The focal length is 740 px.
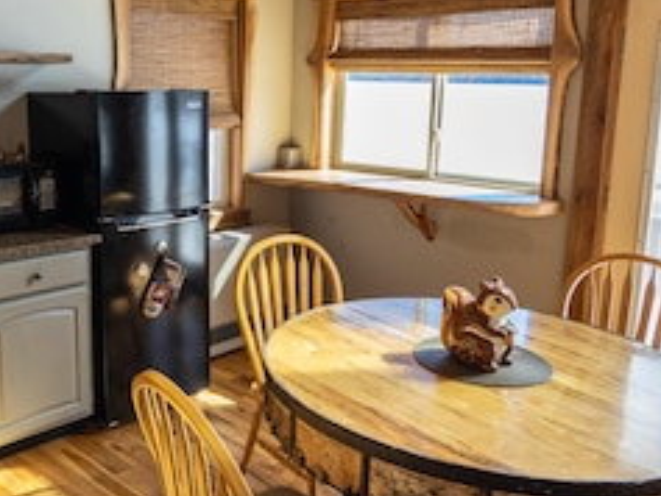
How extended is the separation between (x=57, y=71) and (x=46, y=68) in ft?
0.20

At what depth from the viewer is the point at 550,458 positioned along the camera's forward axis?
1627mm

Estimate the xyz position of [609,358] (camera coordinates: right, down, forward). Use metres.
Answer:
(0.75, 0.29, 2.23)

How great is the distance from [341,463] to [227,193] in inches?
109

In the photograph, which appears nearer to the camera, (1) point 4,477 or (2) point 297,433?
(2) point 297,433

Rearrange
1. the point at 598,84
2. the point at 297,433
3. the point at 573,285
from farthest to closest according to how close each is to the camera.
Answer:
the point at 598,84, the point at 573,285, the point at 297,433

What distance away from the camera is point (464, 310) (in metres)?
2.10

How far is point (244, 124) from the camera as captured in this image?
4.22m

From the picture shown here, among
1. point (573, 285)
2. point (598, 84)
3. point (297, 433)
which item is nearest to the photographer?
point (297, 433)

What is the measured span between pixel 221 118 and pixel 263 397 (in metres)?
2.39

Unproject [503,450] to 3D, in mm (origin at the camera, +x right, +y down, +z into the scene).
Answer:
(339, 410, 1644)

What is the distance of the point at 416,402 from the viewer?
6.05 ft

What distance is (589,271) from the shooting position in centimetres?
278

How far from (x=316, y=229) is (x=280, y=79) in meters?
0.94

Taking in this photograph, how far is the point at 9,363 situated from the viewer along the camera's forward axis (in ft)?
9.16

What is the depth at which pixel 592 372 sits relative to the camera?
2111 mm

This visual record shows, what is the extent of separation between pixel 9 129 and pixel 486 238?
2.36 m

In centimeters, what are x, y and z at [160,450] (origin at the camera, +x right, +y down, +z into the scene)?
(-36, 41, 153)

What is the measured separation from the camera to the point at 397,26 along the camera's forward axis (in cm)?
400

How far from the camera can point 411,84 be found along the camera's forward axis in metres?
4.13

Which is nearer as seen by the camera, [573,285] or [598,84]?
[573,285]

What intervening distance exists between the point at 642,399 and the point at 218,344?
8.56 feet
